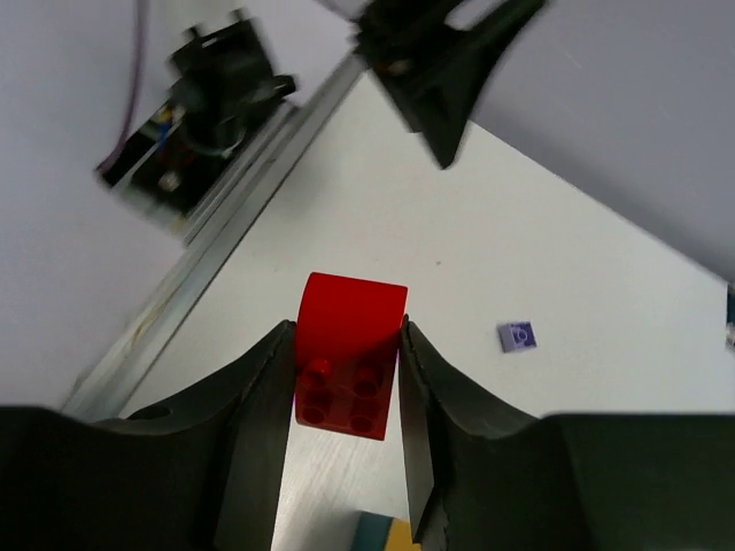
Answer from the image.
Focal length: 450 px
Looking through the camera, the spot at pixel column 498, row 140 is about 67.6cm away.
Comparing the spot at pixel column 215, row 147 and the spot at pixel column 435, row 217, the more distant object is the spot at pixel column 435, row 217.
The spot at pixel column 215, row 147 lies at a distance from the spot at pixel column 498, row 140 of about 41.7cm.
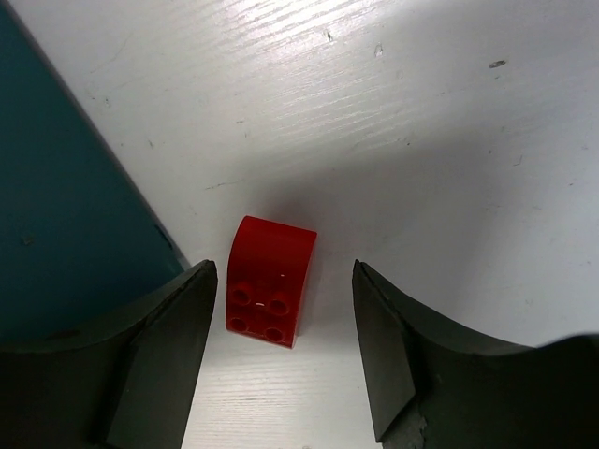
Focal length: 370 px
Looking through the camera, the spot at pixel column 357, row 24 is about 11.0cm away.
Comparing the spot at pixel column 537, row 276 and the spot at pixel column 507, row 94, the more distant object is the spot at pixel column 537, row 276.
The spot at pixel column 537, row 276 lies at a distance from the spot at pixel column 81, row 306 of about 16.6cm.
